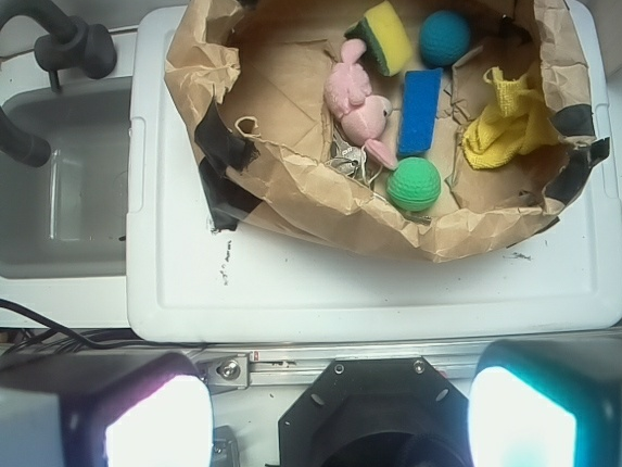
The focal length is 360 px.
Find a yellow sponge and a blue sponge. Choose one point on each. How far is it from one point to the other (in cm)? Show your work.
Yellow sponge: at (382, 30), depth ~ 25.9 cm
Blue sponge: at (420, 96), depth ~ 28.8 cm
Gap in the image plane ~ 5.1 cm
Depth gap = 28.8 - 25.9 = 2.9 cm
Total distance = sqrt(gap in the image plane**2 + depth gap**2) = sqrt(5.1**2 + 2.9**2) = 5.9 cm
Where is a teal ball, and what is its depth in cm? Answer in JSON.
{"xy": [445, 33], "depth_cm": 27.6}
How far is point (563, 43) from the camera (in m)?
0.195
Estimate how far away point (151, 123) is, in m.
0.297
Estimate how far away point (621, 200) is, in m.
0.296
